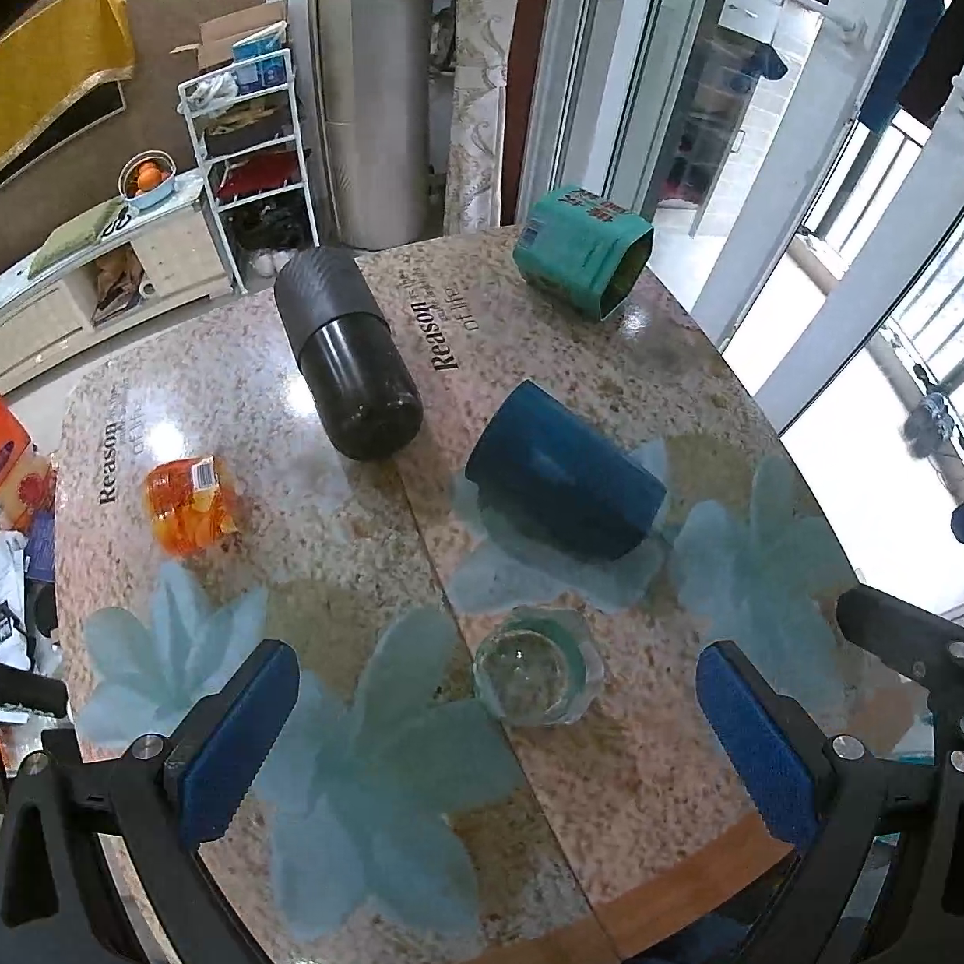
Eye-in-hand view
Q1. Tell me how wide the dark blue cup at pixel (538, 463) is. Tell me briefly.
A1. roughly 11.5 centimeters

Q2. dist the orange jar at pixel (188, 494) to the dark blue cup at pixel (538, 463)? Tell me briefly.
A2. It's about 21.9 centimeters.

